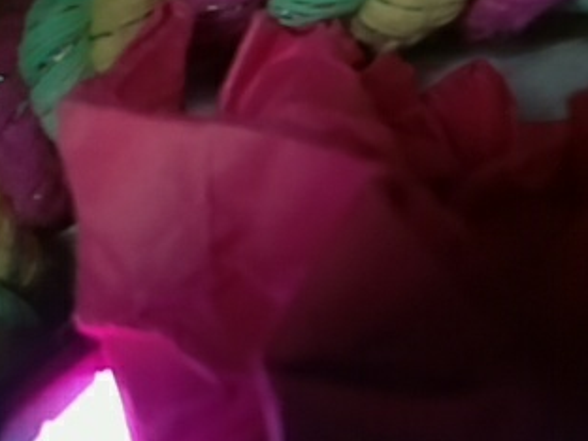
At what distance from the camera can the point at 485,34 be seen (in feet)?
0.209

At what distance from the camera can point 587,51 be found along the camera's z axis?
66 millimetres

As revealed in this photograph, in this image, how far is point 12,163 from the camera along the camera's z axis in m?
0.068

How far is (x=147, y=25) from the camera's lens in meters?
0.062

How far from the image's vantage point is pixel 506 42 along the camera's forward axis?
2.63 inches
